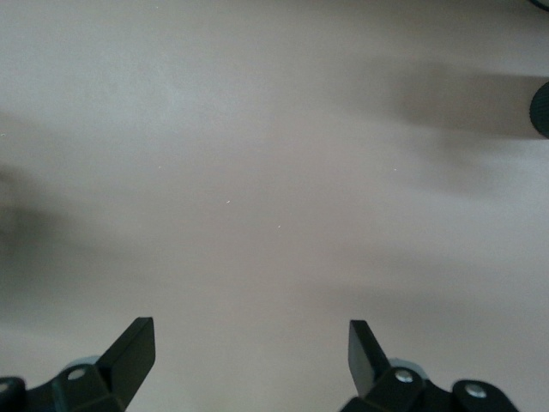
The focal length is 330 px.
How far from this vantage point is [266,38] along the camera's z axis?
530mm

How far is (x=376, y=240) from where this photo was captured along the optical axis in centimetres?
56.8

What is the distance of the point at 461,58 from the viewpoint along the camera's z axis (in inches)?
20.52

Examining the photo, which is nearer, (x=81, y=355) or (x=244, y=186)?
(x=244, y=186)

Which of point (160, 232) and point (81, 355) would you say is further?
point (81, 355)

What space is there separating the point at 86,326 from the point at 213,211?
13.00 inches

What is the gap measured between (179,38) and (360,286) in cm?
51.5

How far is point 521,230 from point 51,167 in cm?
81.3

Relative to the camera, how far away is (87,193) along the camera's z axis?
57.9 cm

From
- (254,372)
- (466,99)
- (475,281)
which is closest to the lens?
(466,99)

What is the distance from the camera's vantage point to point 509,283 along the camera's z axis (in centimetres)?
56.8

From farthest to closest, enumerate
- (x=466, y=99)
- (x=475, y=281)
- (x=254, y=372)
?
(x=254, y=372) → (x=475, y=281) → (x=466, y=99)

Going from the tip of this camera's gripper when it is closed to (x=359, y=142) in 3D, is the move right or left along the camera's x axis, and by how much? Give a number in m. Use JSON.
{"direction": "right", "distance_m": 0.148}

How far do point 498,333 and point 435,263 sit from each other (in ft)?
0.570

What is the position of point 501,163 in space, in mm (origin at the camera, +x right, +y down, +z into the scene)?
(370, -72, 541)

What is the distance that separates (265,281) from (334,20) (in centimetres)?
44.7

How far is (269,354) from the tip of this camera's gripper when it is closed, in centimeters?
49.0

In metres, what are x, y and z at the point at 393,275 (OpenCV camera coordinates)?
(0.203, 0.119, 0.575)

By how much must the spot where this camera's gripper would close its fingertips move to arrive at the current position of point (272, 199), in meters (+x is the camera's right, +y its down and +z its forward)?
(0.003, -0.073, 0.402)

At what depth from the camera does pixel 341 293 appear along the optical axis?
1.915ft

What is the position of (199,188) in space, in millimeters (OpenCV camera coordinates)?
(-132, -32, 569)

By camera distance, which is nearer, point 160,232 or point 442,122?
point 442,122

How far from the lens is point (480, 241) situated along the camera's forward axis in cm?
56.0

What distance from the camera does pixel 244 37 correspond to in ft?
1.742

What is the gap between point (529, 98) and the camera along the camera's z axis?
525mm

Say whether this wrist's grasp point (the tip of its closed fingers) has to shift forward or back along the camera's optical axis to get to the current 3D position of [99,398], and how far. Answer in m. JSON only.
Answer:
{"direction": "back", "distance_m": 0.069}

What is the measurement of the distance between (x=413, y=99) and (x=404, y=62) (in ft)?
0.199
